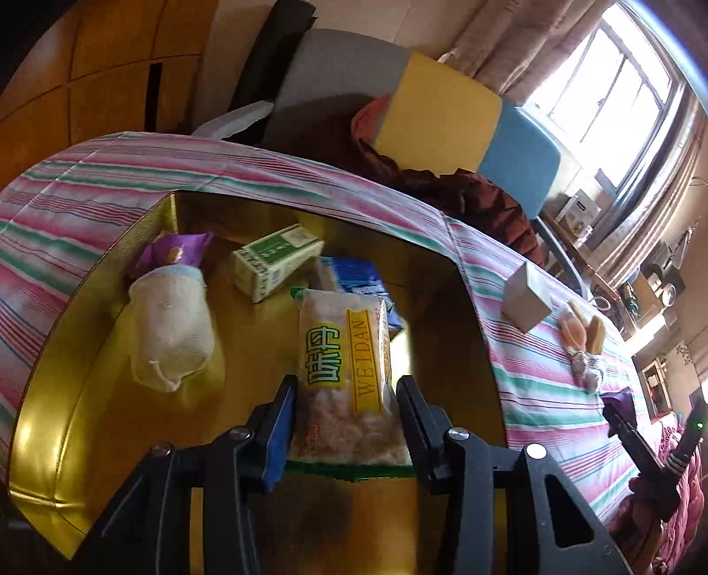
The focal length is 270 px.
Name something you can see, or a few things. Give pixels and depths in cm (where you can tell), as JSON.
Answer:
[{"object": "blue packet", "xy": [354, 276], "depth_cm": 20.8}, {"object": "clear snack packet", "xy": [348, 376]}, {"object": "purple packet", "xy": [176, 249], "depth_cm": 16.4}, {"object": "open gold-lined box", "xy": [58, 424]}, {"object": "white cloth pouch", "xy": [173, 327], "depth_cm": 12.3}]

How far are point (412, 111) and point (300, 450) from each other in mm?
964

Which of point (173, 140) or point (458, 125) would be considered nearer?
point (173, 140)

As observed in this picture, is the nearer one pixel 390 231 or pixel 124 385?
pixel 124 385

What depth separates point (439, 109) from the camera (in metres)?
0.695

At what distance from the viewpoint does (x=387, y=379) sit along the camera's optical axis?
11.2cm

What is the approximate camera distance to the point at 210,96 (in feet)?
2.730

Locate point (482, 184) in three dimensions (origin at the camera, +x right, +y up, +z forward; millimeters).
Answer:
(324, 298, 545)

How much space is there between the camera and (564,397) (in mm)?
257

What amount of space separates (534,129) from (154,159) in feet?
3.912

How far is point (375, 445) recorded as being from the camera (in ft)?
0.306

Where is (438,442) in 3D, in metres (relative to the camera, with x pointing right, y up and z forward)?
(0.027, -0.041, 0.072)

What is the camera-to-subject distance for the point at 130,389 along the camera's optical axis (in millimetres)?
128

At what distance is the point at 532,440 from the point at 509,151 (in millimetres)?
1000

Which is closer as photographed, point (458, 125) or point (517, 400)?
point (517, 400)

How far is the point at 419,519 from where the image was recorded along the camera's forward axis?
0.134 meters

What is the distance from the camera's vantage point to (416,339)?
0.752ft

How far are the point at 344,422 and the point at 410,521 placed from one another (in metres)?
0.108
